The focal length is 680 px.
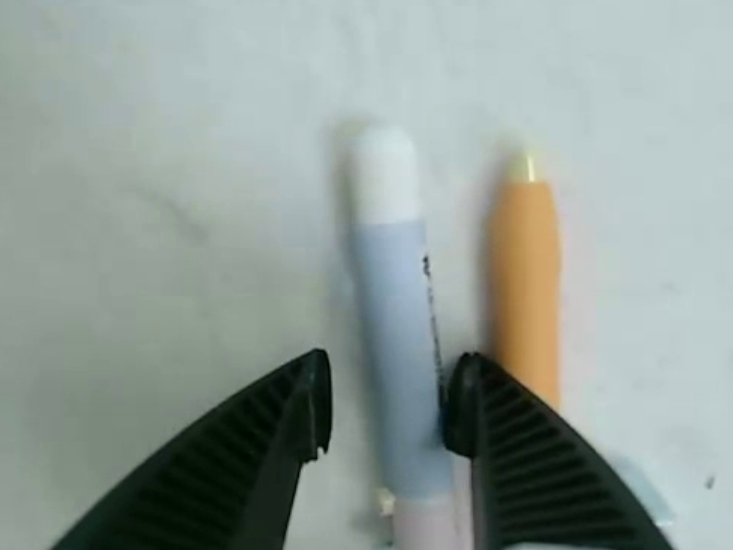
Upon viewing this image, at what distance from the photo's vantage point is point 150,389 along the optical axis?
0.147m

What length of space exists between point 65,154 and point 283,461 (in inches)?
2.90

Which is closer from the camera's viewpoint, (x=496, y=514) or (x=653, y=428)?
(x=496, y=514)

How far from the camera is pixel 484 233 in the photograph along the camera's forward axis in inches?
5.25

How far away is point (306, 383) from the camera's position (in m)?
0.123

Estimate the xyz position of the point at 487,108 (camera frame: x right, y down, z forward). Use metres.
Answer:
(0.022, -0.031, 0.127)

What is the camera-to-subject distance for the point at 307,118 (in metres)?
0.129

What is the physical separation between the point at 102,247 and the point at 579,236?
95 mm

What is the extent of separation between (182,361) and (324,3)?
0.254 ft

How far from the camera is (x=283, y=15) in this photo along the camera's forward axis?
125 millimetres

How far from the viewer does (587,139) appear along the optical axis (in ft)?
0.416

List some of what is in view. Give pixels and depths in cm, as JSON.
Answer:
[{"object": "pale blue pen", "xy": [399, 302], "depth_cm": 13.2}, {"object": "orange pen", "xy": [528, 265], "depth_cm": 12.8}]

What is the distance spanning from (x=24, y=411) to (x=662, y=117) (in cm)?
14.4

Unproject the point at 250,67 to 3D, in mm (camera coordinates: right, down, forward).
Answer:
(-22, -39, 127)

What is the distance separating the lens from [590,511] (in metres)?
0.090

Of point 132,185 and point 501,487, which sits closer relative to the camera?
point 501,487

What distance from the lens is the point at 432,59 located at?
0.125 meters
